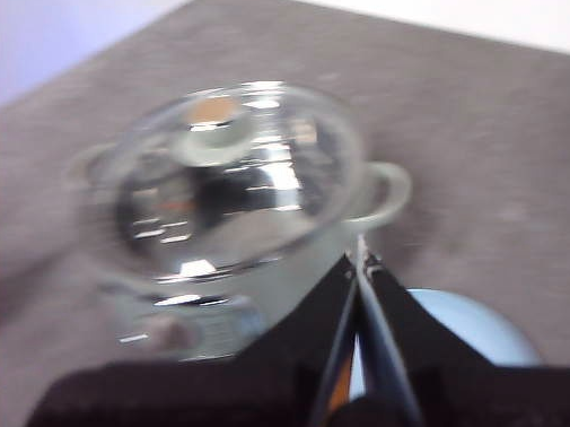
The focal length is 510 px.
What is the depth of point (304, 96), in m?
0.505
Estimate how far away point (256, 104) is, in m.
0.516
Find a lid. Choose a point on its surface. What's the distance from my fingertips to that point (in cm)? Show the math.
Where the fingertips would meet: pixel (358, 265), depth ≈ 13.4 cm
Lid: pixel (193, 218), depth ≈ 52.1 cm
Forward = object depth - fingertip depth = 52.1 - 13.4 = 38.7 cm
Right of the fingertips ≈ -16.9 cm
Down from the fingertips ≈ 2.7 cm
Straight-line distance = √(forward² + right² + down²) = √(38.7² + (-16.9)² + 2.7²) = 42.3 cm
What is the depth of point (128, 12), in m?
1.307
